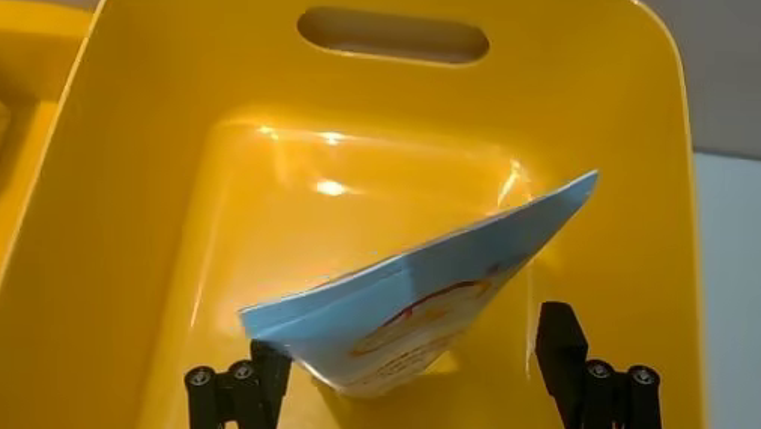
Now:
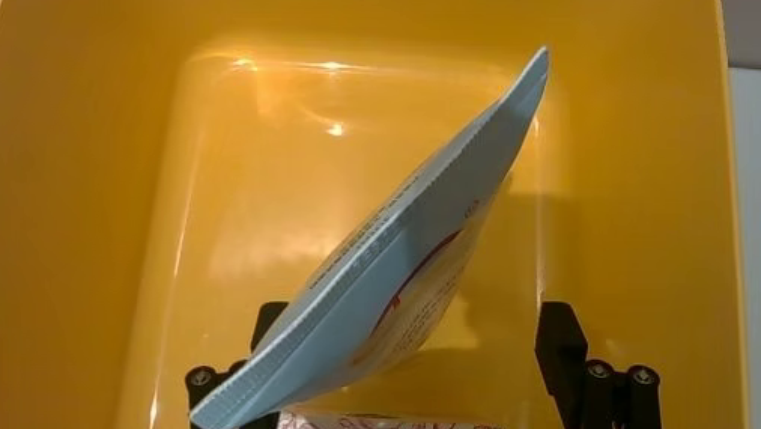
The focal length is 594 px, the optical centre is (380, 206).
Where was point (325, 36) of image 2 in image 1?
[341, 111]
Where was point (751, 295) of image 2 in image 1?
[722, 363]
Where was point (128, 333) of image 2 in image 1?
[145, 376]
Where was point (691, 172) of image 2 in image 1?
[663, 250]
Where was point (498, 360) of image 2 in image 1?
[489, 415]
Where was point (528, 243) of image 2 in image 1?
[519, 306]
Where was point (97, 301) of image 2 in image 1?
[122, 345]
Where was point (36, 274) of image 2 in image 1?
[78, 317]
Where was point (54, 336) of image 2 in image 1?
[86, 375]
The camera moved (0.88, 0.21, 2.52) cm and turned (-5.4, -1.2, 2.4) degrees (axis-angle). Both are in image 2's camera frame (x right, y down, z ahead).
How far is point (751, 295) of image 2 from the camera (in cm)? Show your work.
Same point in image 1: (722, 363)
Lens distortion: small
Corrected for the turn = (722, 363) rotated by (5.4, 1.2, -2.4) degrees = (737, 291)
Shift in x = 737 - 751 = -14 px
Pixels from centre = 737 - 380 = 357 px
Depth = (focal length * move right - pixels from centre * move ahead) / shift = (594 * 0.88 - 357 * 2.52) / (-14) = (522.72 - 899.64) / (-14) = -376.92 / (-14) = 26.9 cm
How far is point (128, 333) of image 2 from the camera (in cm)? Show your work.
Same point in image 1: (145, 376)
Lens distortion: small
Corrected for the turn = (145, 376) rotated by (5.4, 1.2, -2.4) degrees = (170, 325)
Shift in x = 170 - 128 = 42 px
Pixels from centre = 170 - 380 = -210 px
Depth = (focal length * move right - pixels from centre * move ahead) / shift = (594 * 0.88 - (-210) * 2.52) / 42 = (522.72 - (-529.2)) / 42 = 1051.92 / 42 = 25.0 cm
